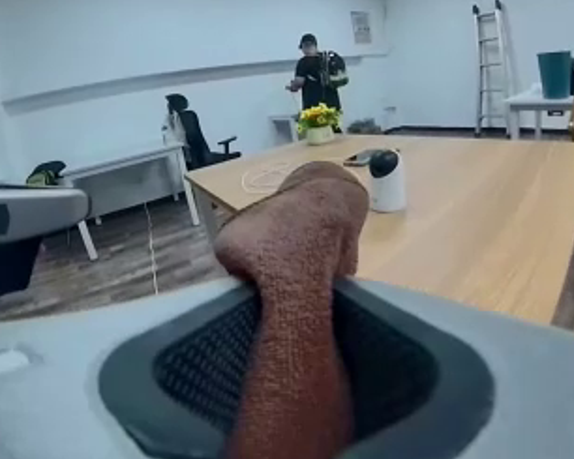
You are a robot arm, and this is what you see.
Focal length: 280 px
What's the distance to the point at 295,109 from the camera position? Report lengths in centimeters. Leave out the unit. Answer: 360.3
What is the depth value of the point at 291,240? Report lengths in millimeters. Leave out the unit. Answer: 101
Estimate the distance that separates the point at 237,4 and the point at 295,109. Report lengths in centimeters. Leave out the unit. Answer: 159.9
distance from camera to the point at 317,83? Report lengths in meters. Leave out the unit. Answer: 2.773
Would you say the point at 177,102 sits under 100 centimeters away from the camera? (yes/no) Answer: No
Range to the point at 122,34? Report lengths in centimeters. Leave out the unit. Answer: 224.3
